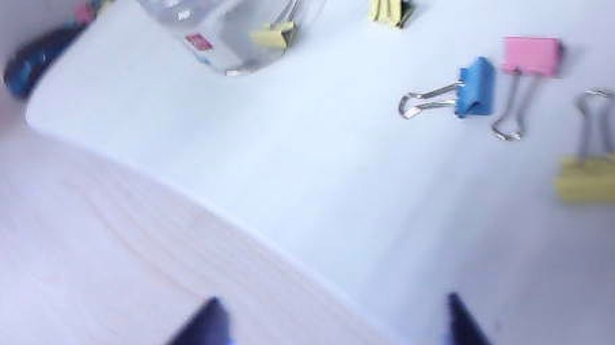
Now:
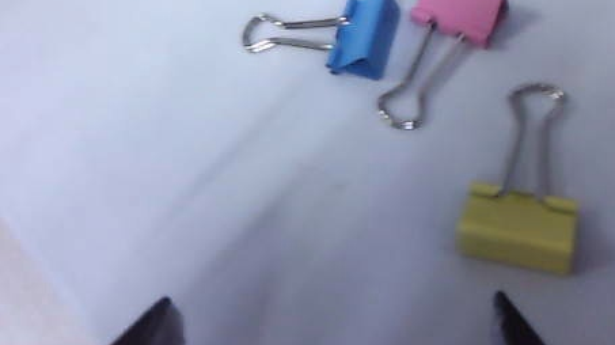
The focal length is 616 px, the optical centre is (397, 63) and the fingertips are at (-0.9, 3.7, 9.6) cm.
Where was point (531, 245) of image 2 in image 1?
[600, 184]
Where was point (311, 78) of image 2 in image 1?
[447, 123]
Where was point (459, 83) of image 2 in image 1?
[543, 103]
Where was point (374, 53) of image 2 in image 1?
[483, 98]
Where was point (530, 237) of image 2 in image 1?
[599, 179]
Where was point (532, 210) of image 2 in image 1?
[600, 166]
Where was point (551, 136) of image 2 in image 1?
[609, 120]
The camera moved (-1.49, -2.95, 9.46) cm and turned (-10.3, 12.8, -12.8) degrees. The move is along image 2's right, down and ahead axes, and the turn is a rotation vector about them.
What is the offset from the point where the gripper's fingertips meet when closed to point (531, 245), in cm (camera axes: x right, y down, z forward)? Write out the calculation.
In image 1: (600, 184)
Lens distortion: small
Without the rotation = (600, 184) rotated by (10.3, -12.8, 12.8) degrees = (436, 94)
Shift in y = 94 - 245 = -151 px
Pixels from centre = 94 - 63 = 31 px
Depth = (focal length × move down - pixels from centre × move ahead) / shift = (616 × (-2.95) - 31 × 9.46) / (-151) = (-1817.2 - 293.26) / (-151) = -2110.46 / (-151) = 14.0 cm
Right of the camera = (x - centre x) × depth / focal length = (531 - 397) × 14.0 / 616 = 3.0 cm
Down from the camera = (y - centre y) × depth / focal length = (245 - 63) × 14.0 / 616 = 4.1 cm
Offset = (right, down, depth) - fingertips = (3.0, 4.1, 14.0) - (-0.9, 3.7, 9.6) = (3.9, 0.4, 4.4) cm
Would closing now pinch that exact spot? no
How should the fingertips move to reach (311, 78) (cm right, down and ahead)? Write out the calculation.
In image 1: (447, 123)
Lens distortion: small
Without the rotation = (447, 123) rotated by (10.3, -12.8, 12.8) degrees = (307, 7)
Shift in y = 7 - 78 = -71 px
Pixels from centre = 7 - 63 = -56 px
Depth = (focal length × move down - pixels from centre × move ahead) / shift = (616 × (-2.95) - (-56) × 9.46) / (-71) = (-1817.2 - (-529.76)) / (-71) = -1287.44 / (-71) = 18.1 cm
Right of the camera = (x - centre x) × depth / focal length = (311 - 397) × 18.1 / 616 = -2.5 cm
Down from the camera = (y - centre y) × depth / focal length = (78 - 63) × 18.1 / 616 = 0.4 cm
Offset = (right, down, depth) - fingertips = (-2.5, 0.4, 18.1) - (-0.9, 3.7, 9.6) = (-1.6, -3.3, 8.5) cm
Would closing now pinch that exact spot? no
